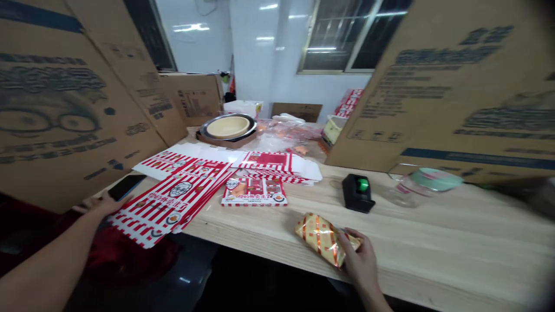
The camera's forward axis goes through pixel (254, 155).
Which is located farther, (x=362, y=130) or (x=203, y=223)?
(x=362, y=130)

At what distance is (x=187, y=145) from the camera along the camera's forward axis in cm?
78.2

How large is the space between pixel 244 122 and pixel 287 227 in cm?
69.3

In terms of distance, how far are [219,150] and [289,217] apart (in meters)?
0.507

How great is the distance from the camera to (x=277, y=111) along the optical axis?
2032mm

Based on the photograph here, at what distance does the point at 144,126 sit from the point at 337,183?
0.883m

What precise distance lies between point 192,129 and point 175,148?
356 mm

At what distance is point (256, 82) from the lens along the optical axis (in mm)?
1752

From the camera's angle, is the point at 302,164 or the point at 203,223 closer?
the point at 203,223

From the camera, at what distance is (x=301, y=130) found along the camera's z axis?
0.904 meters

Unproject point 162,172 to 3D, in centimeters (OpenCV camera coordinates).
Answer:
(-38.1, 9.6, 56.7)

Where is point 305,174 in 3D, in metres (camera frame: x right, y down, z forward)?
(0.186, 0.096, 0.502)

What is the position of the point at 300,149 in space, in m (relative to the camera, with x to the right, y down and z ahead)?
(0.255, -0.041, 0.755)

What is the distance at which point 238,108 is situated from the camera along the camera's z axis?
37.77 inches

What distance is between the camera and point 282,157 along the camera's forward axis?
58.1 centimetres

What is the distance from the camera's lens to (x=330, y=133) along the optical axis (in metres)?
0.647

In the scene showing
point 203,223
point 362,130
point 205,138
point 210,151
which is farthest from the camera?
point 205,138

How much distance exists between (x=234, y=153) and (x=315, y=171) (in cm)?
37.6

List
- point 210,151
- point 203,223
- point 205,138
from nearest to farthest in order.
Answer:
1. point 203,223
2. point 210,151
3. point 205,138

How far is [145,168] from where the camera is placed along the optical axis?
0.585m

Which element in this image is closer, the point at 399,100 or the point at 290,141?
the point at 399,100

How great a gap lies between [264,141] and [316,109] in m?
1.839

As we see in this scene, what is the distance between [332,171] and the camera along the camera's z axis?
60.3cm
